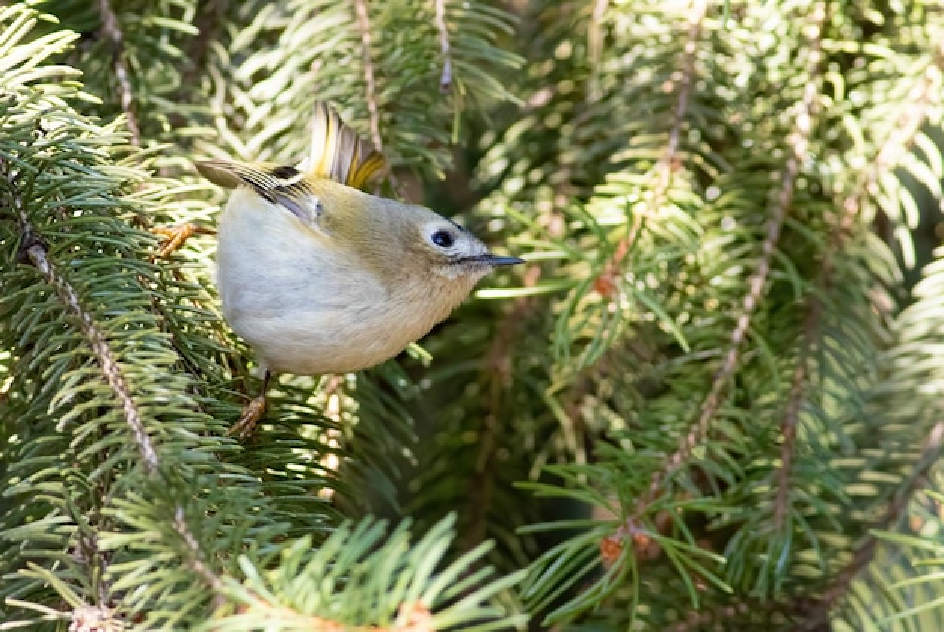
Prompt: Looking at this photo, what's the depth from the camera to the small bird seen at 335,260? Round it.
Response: 0.37m

